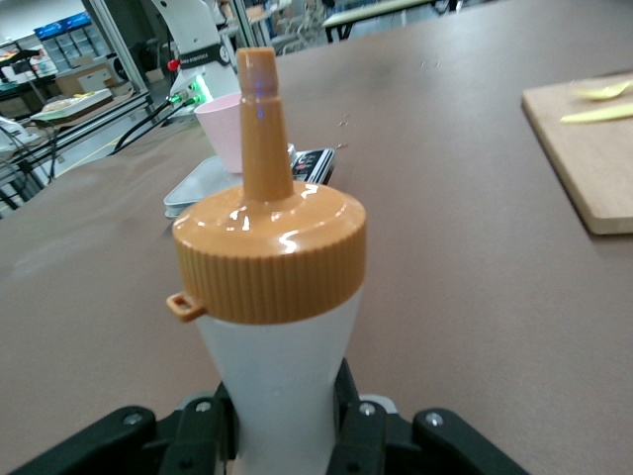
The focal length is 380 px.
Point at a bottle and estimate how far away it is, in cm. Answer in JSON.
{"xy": [271, 247], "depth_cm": 8.4}
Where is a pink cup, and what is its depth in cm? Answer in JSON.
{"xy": [219, 116], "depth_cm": 42.7}
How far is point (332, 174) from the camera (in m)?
0.501
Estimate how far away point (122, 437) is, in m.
0.101
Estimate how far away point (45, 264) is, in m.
0.495
